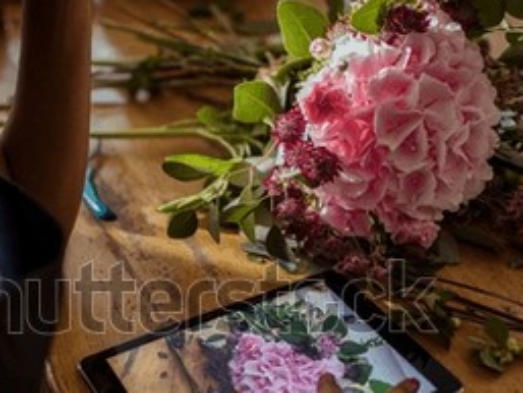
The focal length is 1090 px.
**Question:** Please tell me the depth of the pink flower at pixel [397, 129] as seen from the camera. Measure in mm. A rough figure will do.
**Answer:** approximately 725 millimeters

